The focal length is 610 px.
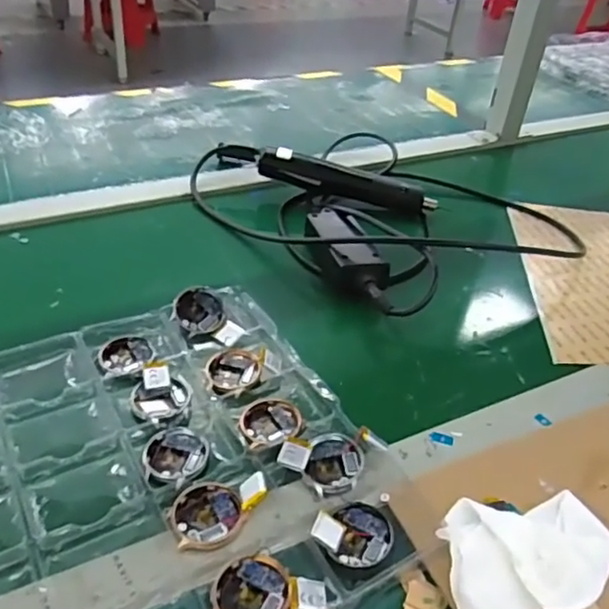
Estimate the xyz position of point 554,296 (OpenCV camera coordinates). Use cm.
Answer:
(25.6, -0.9, 62.9)

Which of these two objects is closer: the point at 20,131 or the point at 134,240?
the point at 134,240

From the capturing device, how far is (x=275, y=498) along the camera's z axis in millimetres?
411

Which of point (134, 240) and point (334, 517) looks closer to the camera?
point (334, 517)

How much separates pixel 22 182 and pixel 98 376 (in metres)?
0.34

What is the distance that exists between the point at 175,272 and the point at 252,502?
1.024 ft

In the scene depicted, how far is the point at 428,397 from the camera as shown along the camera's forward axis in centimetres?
50.4

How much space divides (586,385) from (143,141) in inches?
24.10

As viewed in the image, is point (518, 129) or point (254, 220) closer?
point (254, 220)

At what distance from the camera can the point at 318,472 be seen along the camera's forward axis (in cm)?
42.1

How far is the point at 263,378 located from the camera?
49.3 cm

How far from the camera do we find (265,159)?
2.347 ft

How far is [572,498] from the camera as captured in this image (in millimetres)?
402

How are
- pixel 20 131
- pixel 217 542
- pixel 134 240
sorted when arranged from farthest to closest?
pixel 20 131
pixel 134 240
pixel 217 542

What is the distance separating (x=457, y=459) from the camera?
0.43 metres

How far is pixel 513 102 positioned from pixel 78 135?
23.92 inches

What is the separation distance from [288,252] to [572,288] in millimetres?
300

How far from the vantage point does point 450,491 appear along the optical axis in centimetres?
40.6

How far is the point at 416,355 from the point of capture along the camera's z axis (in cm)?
54.4

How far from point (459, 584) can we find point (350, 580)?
6.2 cm

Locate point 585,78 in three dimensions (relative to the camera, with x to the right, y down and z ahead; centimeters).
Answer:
(53.6, -43.0, 117.1)

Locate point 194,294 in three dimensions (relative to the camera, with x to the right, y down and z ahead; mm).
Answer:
(-97, -9, 543)

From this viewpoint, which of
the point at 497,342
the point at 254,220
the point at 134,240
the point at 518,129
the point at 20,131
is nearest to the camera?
the point at 497,342
